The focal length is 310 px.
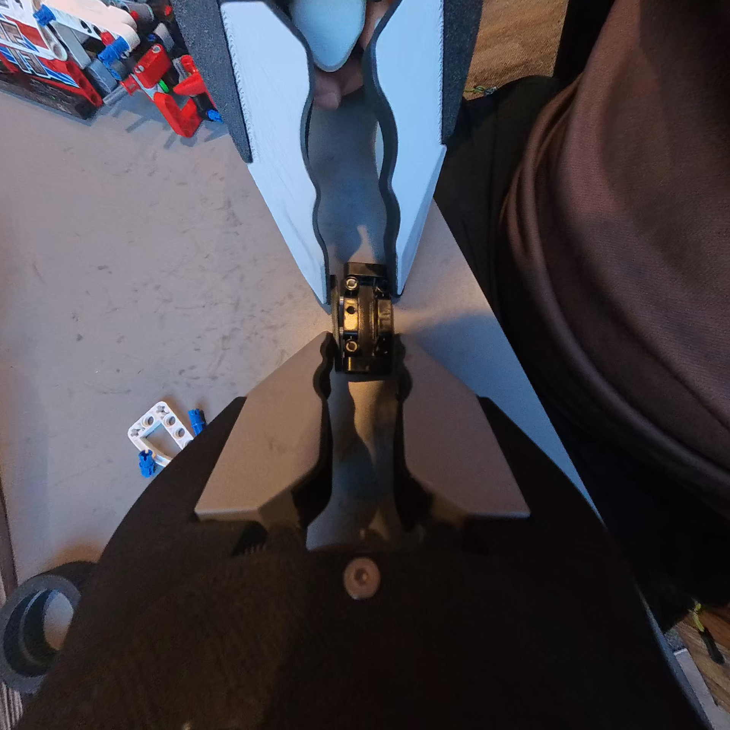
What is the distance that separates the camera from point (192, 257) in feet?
0.575

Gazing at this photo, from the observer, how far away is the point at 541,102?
25.5 cm

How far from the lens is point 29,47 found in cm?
18.0

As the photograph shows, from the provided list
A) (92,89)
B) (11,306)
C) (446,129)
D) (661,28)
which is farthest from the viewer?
(92,89)

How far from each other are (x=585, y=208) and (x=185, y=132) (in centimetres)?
23.5

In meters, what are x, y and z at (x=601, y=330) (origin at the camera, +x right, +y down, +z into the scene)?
(0.127, -0.018, 0.165)

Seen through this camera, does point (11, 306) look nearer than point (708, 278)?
No

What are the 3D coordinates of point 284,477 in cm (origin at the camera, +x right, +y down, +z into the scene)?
(-1.8, 2.6, 7.0)

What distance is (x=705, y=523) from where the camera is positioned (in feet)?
0.640

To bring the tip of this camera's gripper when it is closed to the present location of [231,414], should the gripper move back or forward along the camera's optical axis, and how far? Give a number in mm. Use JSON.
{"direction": "back", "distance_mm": 65}

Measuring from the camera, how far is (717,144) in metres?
0.119

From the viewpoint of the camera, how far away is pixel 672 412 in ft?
0.495

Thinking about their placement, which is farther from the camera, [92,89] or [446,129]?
[92,89]

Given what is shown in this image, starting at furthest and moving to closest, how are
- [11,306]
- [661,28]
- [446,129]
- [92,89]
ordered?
[92,89], [11,306], [661,28], [446,129]

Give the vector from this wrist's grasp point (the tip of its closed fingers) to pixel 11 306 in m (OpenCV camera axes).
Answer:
(-0.204, -0.019, 0.025)

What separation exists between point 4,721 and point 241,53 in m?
0.266

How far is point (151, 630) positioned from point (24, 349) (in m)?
0.207

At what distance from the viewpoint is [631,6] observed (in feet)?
0.510

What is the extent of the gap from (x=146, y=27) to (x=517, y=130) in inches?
10.62

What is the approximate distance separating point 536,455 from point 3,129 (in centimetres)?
36.6

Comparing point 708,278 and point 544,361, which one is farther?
point 544,361

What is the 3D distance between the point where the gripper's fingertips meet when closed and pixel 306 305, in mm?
37

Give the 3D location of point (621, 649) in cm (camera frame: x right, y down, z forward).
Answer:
(3.8, 4.2, 4.6)

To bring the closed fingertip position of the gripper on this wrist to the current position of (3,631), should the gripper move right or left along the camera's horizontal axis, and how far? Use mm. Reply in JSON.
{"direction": "left", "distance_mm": 148}

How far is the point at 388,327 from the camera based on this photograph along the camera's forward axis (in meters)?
0.148

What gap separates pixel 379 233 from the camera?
170mm

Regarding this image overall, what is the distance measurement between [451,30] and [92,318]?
212 millimetres
